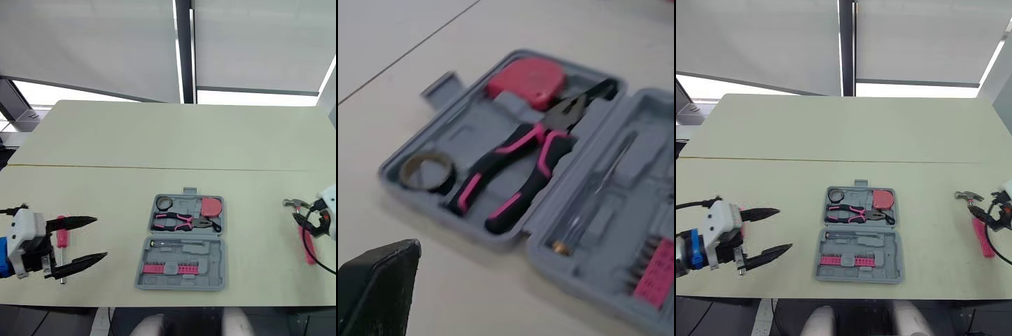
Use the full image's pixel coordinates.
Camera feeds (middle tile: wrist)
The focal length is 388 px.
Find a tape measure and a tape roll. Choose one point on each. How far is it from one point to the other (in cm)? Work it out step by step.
Tape measure: pixel (530, 80), depth ≈ 33.3 cm
Tape roll: pixel (430, 172), depth ≈ 28.4 cm
Difference across the image ≈ 11.3 cm
Depth difference = 33.3 - 28.4 = 4.9 cm
Total distance = √(difference across the image² + depth difference²) = √(11.3² + 4.9²) = 12.3 cm
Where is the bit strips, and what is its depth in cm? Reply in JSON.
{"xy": [657, 267], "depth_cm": 22.2}
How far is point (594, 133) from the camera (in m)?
0.291
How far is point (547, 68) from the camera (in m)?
0.341
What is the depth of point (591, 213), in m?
0.253
